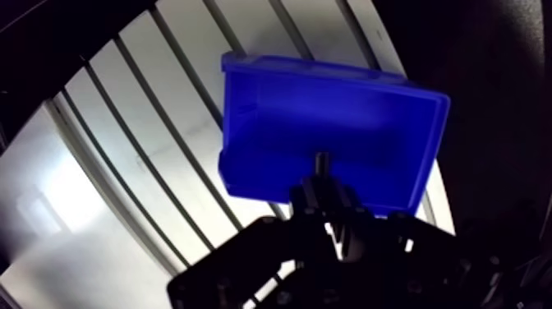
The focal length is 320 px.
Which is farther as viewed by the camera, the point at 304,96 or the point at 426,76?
the point at 426,76

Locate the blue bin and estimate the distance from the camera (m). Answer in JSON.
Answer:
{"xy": [345, 107], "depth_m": 0.273}

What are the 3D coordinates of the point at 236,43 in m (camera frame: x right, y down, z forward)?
(-0.025, -0.102, 0.268)

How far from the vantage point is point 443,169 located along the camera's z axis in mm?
1260

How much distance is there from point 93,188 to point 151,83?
0.156 metres

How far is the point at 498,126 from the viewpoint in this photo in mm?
1134

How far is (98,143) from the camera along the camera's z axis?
33.3 centimetres

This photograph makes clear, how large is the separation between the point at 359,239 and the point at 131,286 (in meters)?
0.412

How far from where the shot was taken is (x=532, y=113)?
42.01 inches

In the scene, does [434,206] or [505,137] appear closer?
[434,206]

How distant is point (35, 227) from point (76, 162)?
0.617 feet

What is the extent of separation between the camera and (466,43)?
1.020 meters

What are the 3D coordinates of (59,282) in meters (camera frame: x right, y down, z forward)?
(-0.371, 0.226, 0.452)

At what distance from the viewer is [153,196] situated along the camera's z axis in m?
0.348

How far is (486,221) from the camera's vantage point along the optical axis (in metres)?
1.332

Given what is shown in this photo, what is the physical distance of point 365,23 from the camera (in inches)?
9.50

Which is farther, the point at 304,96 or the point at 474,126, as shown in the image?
the point at 474,126

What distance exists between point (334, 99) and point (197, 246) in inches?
9.38
